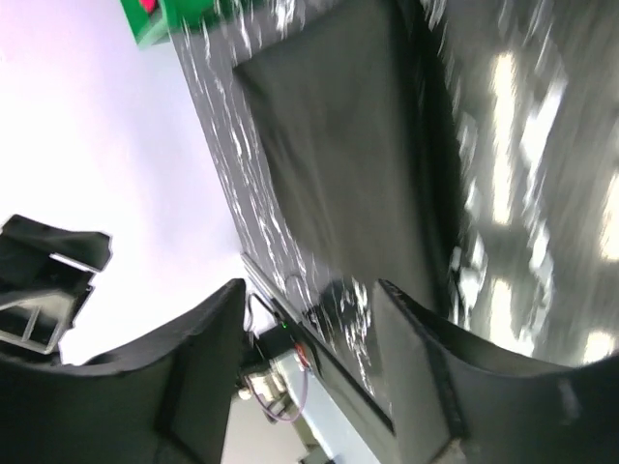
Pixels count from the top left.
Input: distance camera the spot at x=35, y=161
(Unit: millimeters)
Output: Approximately 704 millimeters.
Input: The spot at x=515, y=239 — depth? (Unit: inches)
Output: Approximately 7.2 inches.
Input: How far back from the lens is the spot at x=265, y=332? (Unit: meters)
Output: Approximately 0.714 meters.
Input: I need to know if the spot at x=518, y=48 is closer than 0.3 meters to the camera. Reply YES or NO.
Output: YES.
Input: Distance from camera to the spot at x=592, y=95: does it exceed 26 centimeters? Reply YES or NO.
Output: NO.
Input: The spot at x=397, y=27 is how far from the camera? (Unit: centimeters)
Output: Approximately 18.4 centimeters.
